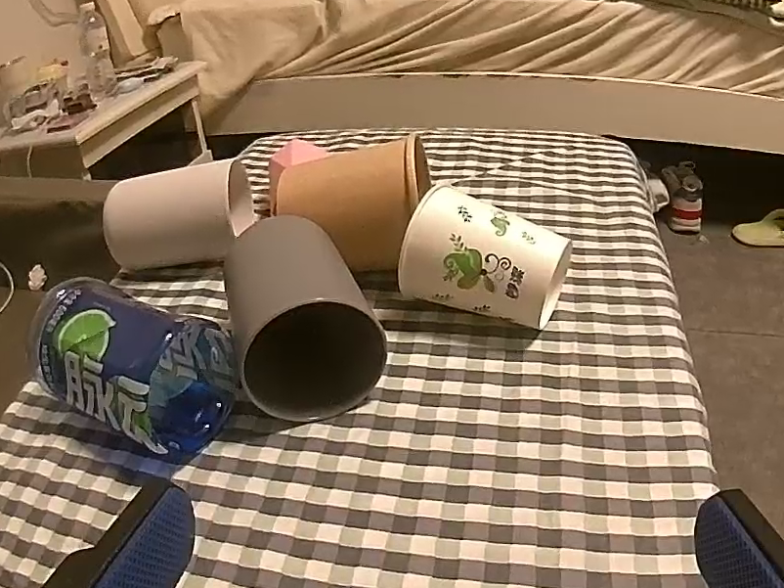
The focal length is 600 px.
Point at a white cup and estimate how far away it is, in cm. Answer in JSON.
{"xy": [165, 224], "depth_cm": 38.2}
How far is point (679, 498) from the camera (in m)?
0.245
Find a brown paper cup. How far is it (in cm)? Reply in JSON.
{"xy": [351, 204], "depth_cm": 34.8}
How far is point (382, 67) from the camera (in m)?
1.306
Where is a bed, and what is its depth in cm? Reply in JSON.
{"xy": [546, 38], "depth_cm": 121.8}
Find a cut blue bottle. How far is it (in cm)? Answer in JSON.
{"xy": [131, 371], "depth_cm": 23.9}
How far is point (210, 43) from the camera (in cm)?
132.8
